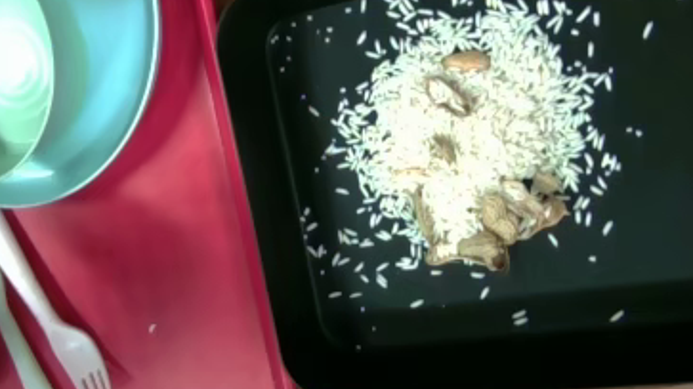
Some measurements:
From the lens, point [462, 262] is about 11.5 inches away.
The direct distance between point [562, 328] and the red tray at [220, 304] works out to 6.6 inches.
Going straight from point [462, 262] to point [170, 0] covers 7.4 inches.
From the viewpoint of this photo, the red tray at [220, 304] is 12.6 inches away.
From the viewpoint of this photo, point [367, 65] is 11.2 inches away.
